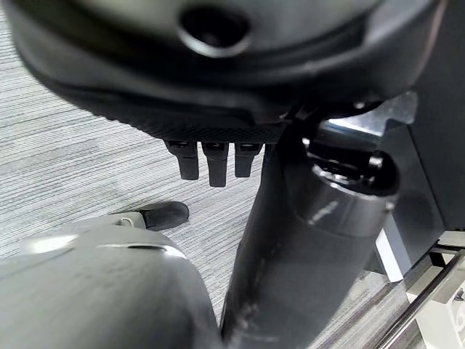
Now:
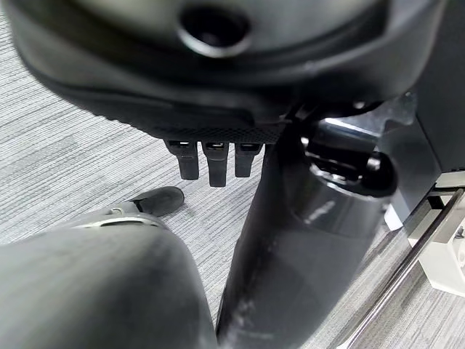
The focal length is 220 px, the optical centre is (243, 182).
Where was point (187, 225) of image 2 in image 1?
[187, 243]
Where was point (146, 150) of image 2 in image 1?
[161, 164]
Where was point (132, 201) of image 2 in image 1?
[138, 210]
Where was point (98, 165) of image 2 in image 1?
[113, 171]
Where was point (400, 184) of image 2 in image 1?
[404, 235]
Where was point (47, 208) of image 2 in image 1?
[55, 204]
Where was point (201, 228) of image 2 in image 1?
[199, 248]
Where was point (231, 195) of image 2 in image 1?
[234, 219]
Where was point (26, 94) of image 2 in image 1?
hidden
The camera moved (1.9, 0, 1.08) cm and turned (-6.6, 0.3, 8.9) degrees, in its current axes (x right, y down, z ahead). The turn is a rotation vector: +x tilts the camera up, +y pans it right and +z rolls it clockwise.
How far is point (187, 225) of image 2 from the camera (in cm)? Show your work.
Match in image 1: (187, 243)
Lens distortion: small
Corrected for the turn = (187, 243) rotated by (6.6, -0.3, -8.9) degrees = (195, 224)
Parallax in x = 195 - 187 = 8 px, too small to triangulate
Estimated depth ~ 62.8 cm
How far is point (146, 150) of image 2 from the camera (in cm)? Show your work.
Match in image 1: (161, 164)
Lens distortion: small
Corrected for the turn = (161, 164) rotated by (6.6, -0.3, -8.9) degrees = (155, 151)
Parallax in x = 155 - 146 = 9 px, too small to triangulate
Estimated depth ~ 60.0 cm
